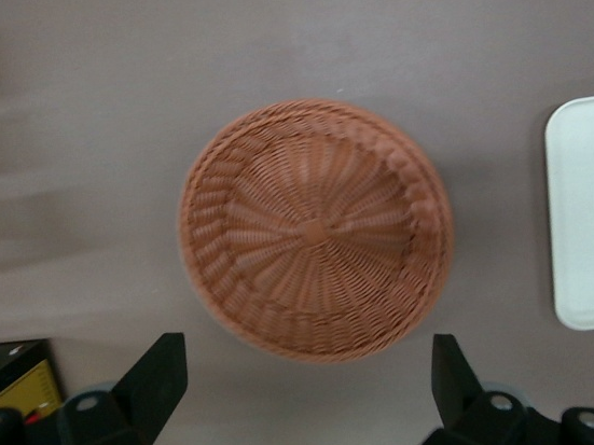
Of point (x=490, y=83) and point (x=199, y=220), point (x=490, y=83) is lower.
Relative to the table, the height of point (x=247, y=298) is 2.4 cm.
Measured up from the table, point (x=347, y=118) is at 5.9 cm.
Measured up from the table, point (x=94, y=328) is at 0.0 cm.
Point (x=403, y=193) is 1.8 cm above the table.
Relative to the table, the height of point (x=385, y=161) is 2.0 cm.
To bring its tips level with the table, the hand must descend 32.7 cm.
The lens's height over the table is 47.2 cm.
